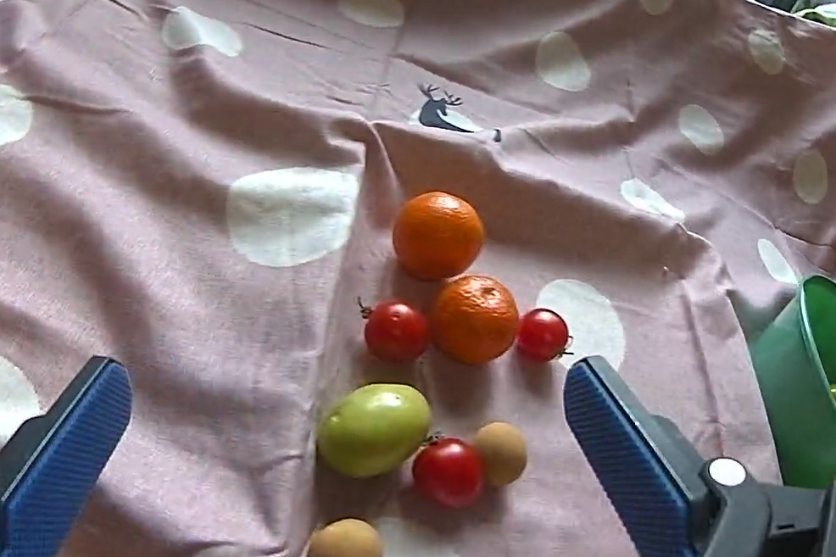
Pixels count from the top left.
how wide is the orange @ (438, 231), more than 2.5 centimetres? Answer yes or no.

yes

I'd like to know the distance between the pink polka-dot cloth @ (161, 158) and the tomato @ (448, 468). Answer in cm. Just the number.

20.3

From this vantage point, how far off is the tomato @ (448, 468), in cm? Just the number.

18.3

